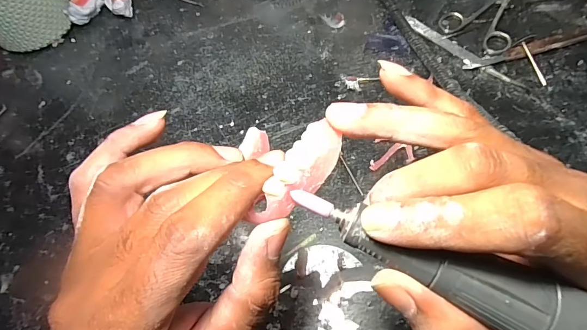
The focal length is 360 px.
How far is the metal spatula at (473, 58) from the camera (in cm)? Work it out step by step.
Edge pixels: (405, 16), (525, 90)
True size ~ 13.7 cm
Size in pixels = sqrt((525 - 405)**2 + (90 - 16)**2) = 141 px
Depth = focal length * true size / size in pixels = 360 * 13.7 / 141 = 35.0 cm
